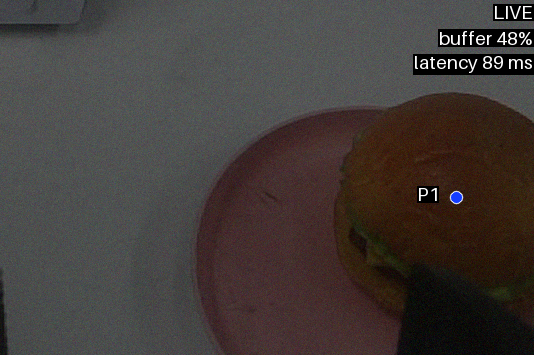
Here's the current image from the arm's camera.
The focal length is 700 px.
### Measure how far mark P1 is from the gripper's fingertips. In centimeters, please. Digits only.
21.4

